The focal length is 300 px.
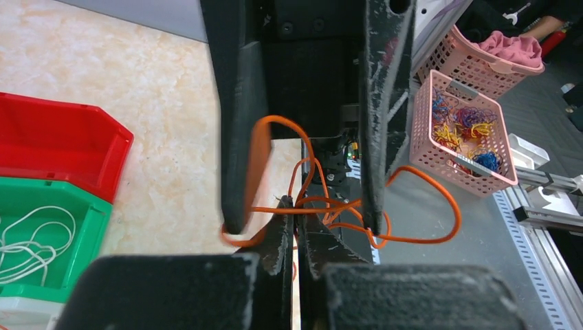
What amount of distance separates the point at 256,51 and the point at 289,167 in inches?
16.80

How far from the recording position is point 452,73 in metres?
0.80

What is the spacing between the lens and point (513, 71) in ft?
2.54

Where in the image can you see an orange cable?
(419, 175)

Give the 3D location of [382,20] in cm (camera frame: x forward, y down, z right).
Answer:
(10.5, -5.1, 3.1)

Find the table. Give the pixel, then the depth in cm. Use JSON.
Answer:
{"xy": [151, 82], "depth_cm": 56.0}

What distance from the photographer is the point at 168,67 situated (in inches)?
23.54

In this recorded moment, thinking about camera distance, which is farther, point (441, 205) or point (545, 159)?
point (545, 159)

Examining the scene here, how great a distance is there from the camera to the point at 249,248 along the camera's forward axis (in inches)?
3.27

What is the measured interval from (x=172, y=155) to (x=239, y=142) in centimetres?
42.6

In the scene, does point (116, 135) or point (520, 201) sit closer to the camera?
point (116, 135)

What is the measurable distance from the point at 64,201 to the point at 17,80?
0.28 metres

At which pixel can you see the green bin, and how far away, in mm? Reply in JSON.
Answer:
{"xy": [93, 234], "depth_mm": 348}

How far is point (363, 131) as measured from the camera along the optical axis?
9.8 cm

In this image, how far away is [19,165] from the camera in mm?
399

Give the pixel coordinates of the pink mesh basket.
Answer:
(430, 148)

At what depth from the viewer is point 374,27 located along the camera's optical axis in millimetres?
104

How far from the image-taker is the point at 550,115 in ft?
10.20

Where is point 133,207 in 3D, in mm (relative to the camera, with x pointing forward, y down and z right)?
(418, 61, -232)

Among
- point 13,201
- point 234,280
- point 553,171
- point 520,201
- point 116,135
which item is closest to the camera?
point 234,280

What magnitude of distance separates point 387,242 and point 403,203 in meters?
0.10

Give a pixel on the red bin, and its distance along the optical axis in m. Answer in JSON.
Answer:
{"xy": [69, 148], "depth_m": 0.432}
